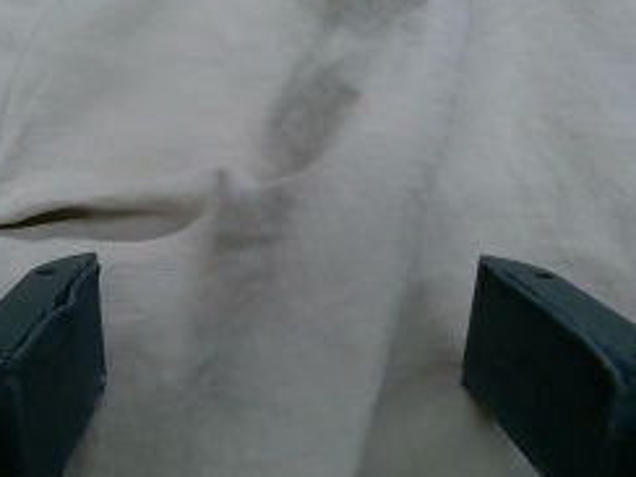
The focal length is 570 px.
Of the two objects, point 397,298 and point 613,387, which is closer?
point 613,387

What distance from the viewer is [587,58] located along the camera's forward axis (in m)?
0.164

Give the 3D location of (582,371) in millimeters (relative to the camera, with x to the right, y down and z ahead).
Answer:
(32, 16, 74)

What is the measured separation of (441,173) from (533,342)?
51 mm

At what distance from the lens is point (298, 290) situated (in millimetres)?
99

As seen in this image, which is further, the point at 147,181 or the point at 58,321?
the point at 147,181

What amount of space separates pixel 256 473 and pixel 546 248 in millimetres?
72

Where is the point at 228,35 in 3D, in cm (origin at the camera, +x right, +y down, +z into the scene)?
(-2.3, -5.2, 14.4)

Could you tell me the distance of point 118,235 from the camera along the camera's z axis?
0.101m

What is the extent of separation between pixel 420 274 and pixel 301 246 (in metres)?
0.023

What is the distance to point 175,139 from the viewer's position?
0.388 ft

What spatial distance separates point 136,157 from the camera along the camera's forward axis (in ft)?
0.370

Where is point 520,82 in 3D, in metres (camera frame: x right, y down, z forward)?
(0.050, -0.039, 0.154)

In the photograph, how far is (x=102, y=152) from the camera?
11.3cm

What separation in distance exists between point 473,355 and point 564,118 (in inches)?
3.00

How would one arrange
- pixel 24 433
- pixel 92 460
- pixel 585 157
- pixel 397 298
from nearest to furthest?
pixel 24 433 → pixel 92 460 → pixel 397 298 → pixel 585 157

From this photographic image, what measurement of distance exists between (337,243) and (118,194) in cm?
4.2

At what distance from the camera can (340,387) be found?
0.300 feet

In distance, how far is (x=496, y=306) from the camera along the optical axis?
9.1 cm

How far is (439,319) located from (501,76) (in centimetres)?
7.8

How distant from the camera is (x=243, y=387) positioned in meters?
0.089

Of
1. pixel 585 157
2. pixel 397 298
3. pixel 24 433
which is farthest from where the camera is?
pixel 585 157

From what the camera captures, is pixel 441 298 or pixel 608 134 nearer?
pixel 441 298
